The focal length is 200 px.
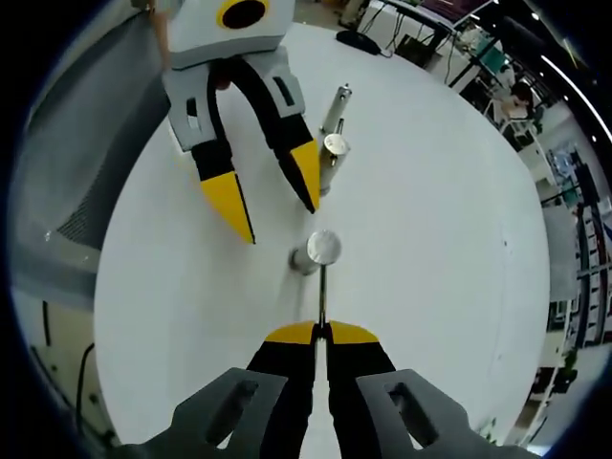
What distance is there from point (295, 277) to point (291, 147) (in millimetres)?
101

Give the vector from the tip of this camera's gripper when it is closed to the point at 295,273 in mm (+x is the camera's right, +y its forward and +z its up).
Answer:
(-22, 39, 28)

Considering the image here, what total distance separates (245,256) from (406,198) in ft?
0.593

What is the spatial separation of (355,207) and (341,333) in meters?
0.129

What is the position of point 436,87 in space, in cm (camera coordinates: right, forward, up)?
(31.3, 35.5, 38.1)

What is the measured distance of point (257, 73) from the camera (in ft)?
0.321

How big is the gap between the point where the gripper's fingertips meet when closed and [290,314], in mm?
39

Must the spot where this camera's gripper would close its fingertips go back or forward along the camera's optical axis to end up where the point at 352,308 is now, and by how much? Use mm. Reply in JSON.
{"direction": "forward", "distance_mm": 43}

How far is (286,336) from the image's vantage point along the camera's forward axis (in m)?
0.090

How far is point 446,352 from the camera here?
0.179 metres

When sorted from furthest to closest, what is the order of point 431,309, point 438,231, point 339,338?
point 438,231
point 431,309
point 339,338

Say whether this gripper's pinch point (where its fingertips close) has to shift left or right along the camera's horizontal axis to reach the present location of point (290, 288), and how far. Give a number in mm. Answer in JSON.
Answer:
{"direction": "left", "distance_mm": 25}

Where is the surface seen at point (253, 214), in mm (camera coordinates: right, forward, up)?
(-54, 168, 16)

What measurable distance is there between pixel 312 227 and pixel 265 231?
0.041m

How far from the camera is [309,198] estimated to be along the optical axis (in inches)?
5.34

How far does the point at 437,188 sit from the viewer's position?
0.768 ft

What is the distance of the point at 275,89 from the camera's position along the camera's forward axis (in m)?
0.106

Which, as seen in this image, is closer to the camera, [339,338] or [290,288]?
[339,338]

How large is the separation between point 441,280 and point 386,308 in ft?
0.273

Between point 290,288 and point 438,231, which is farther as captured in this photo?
point 438,231

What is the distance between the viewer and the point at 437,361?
0.569 feet

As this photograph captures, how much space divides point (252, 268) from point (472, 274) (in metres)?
0.277

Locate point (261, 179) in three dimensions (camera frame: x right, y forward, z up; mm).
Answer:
(-51, 178, 50)

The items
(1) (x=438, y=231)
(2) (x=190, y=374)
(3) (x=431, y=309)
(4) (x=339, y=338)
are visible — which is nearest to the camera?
(4) (x=339, y=338)

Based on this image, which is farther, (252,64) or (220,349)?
(220,349)

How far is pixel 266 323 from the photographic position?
14.8cm

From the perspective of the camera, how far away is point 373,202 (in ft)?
0.658
